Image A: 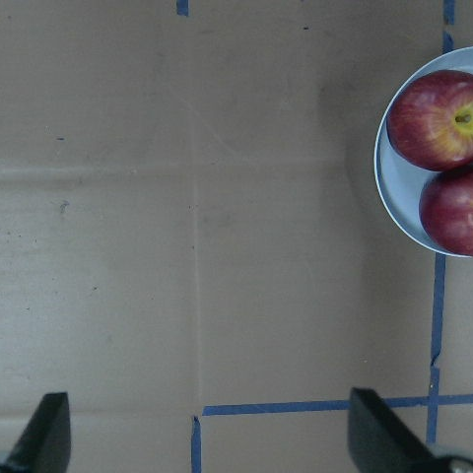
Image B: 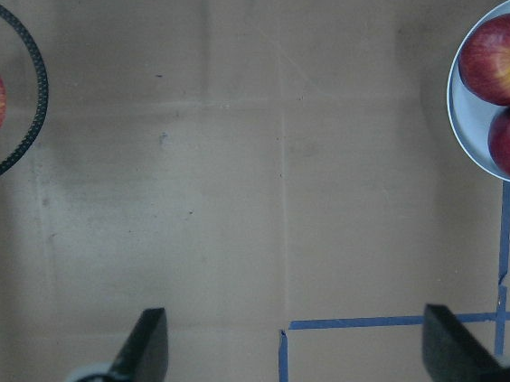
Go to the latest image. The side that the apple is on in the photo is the right.
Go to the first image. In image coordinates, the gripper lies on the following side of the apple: left.
